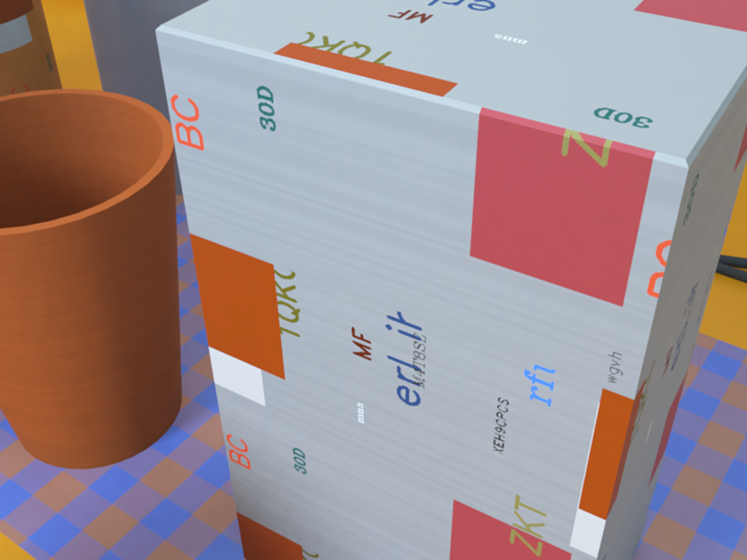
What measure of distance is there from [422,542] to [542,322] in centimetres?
7.8

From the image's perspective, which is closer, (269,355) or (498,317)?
(498,317)

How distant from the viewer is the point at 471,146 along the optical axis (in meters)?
0.14

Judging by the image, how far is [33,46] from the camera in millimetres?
428

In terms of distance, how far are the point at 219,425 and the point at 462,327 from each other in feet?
0.53

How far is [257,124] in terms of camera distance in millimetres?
161

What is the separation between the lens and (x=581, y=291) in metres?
0.14

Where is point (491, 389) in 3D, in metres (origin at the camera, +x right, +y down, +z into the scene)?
(0.022, 0.020, 0.167)

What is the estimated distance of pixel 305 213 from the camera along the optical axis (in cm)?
16.8

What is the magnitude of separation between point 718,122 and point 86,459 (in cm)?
22.2

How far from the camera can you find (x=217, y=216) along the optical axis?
0.596 feet

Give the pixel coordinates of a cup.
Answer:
(87, 275)

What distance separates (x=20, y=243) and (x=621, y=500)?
15.2 cm

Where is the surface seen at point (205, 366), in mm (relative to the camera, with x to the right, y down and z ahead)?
(-61, 31, 325)

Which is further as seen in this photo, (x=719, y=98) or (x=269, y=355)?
(x=269, y=355)

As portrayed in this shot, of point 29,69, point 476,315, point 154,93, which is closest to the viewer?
point 476,315

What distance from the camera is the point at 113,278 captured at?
24.2cm

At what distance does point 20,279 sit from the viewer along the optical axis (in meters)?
0.23
